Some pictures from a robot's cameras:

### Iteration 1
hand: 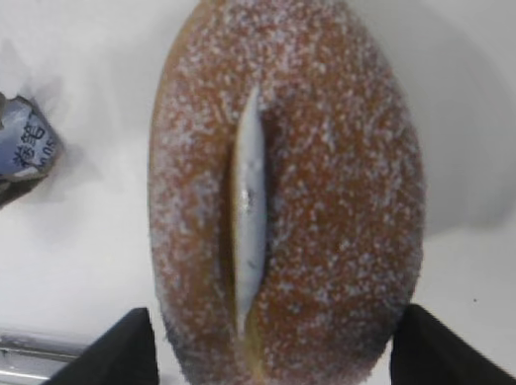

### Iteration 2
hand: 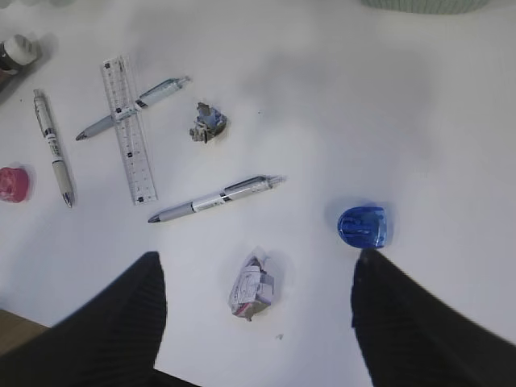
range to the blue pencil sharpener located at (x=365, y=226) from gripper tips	237 mm
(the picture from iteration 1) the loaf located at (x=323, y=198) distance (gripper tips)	44 mm
